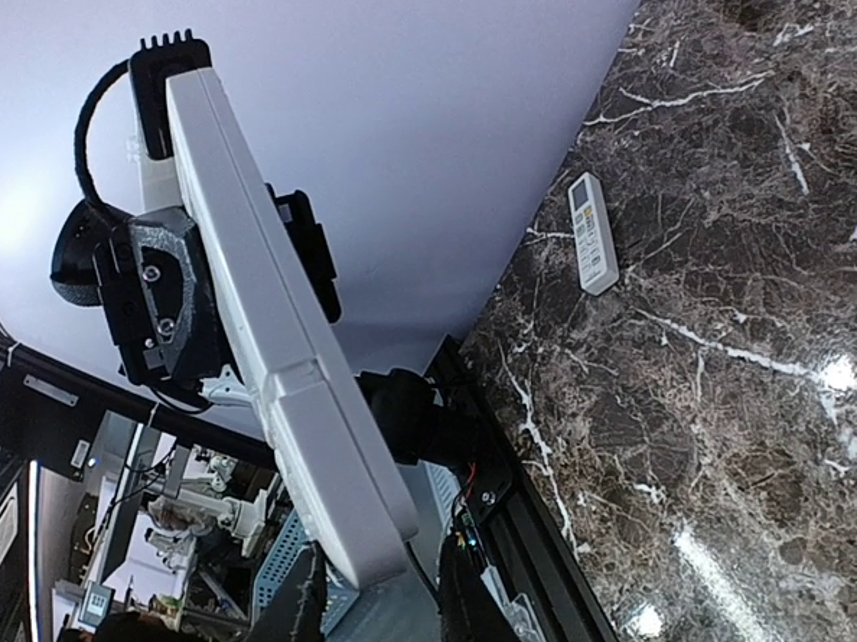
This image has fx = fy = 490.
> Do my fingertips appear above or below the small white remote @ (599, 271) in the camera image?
below
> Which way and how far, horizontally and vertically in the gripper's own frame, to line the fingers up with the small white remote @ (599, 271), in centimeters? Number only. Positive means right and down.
[19.6, 5.4]
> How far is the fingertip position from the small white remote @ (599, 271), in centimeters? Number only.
39.3
